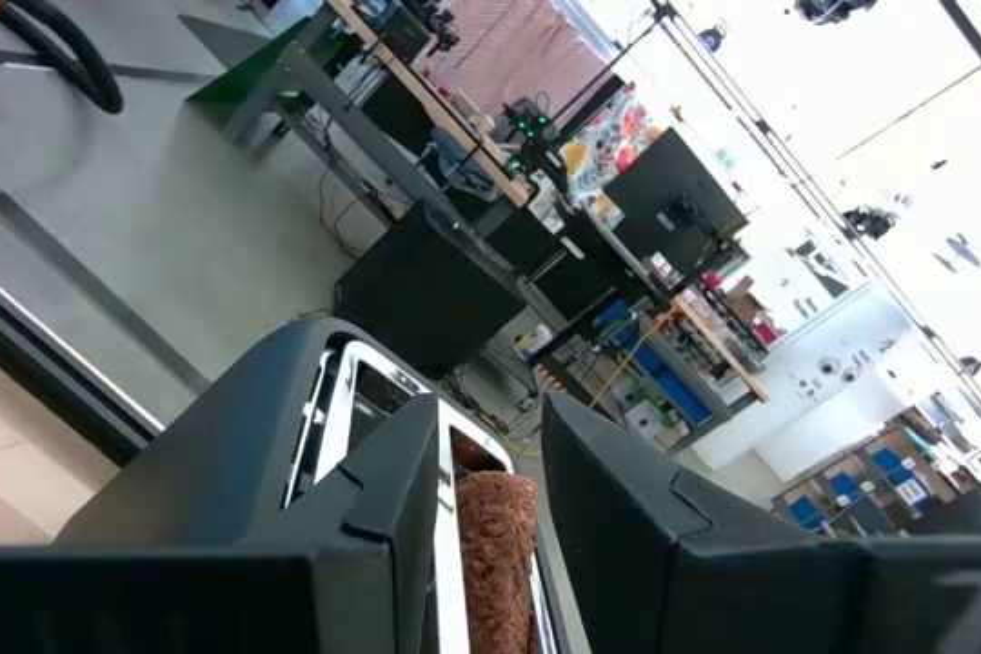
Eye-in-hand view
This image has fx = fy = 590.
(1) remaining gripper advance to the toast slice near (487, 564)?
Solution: 5.8 centimeters forward.
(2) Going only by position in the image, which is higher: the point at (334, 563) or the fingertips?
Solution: The fingertips.
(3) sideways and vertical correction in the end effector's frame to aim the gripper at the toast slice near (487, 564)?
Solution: 0.1 centimeters right and 8.5 centimeters down.
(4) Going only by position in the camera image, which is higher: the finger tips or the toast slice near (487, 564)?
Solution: The finger tips.
